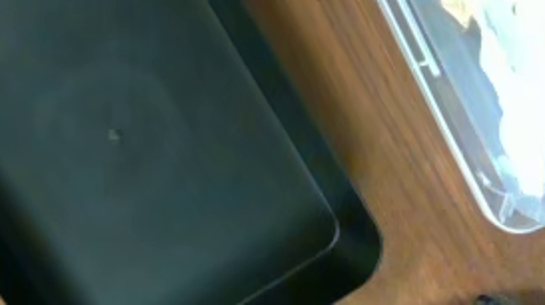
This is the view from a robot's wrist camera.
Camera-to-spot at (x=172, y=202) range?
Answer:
~37.1 cm
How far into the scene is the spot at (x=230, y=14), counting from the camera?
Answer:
~36.0 cm
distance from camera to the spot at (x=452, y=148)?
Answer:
~40.9 cm
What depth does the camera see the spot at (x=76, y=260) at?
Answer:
~36.2 cm
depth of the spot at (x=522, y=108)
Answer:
~38.2 cm
